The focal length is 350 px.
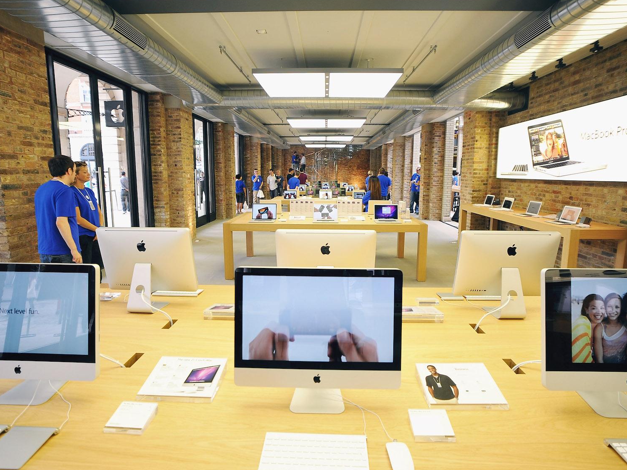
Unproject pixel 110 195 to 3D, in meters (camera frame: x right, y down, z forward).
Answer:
(-3.81, -0.74, 6.59)

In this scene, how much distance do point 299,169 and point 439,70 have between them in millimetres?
15748

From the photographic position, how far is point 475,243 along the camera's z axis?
2.10 meters

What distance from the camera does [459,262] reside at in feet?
7.09

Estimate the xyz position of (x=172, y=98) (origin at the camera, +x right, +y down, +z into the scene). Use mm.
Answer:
(-3082, -3002, 7703)

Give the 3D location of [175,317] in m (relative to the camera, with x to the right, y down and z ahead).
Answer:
(-0.86, 0.51, 2.20)

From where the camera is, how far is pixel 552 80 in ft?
19.5

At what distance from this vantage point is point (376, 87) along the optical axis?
489 centimetres

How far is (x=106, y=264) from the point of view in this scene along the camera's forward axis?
2255 millimetres

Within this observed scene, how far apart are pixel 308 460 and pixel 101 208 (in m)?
6.43

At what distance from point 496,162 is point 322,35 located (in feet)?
16.9

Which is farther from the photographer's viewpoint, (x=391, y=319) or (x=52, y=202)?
(x=52, y=202)

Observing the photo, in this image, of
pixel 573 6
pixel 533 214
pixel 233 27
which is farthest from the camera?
pixel 533 214

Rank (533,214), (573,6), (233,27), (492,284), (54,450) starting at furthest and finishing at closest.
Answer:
(533,214)
(233,27)
(573,6)
(492,284)
(54,450)

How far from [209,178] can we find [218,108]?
4.14 m

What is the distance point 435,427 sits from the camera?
1.22 metres

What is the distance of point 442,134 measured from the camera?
11024 millimetres

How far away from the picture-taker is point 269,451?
113 cm

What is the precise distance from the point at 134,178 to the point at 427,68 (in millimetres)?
6078

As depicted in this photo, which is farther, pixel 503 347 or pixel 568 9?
pixel 568 9

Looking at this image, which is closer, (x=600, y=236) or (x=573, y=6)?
(x=573, y=6)

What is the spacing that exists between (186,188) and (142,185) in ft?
3.09

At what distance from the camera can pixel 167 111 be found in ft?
25.6
